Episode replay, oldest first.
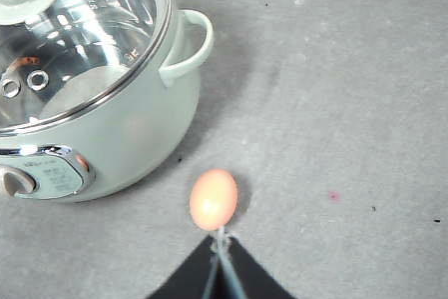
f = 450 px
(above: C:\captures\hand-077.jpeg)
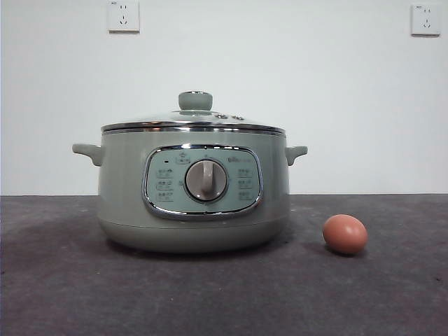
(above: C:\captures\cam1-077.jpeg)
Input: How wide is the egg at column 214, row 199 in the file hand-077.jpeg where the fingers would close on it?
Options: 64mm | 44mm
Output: 44mm
